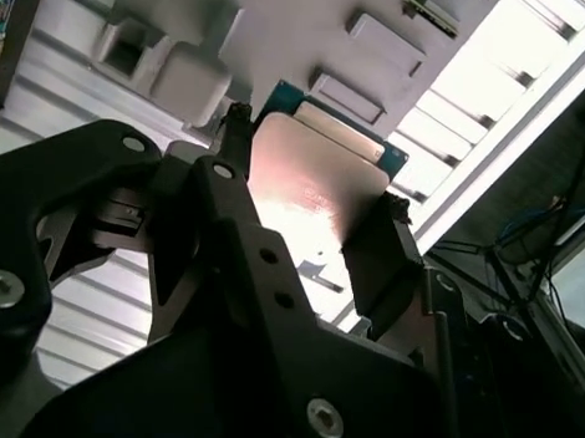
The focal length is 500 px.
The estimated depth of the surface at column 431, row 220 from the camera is 43 centimetres.
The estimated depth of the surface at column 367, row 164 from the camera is 14 centimetres.
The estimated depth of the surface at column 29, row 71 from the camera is 35 centimetres.
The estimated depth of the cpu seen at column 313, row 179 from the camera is 14 centimetres.
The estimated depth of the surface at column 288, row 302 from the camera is 8 centimetres.
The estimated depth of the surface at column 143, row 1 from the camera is 33 centimetres.
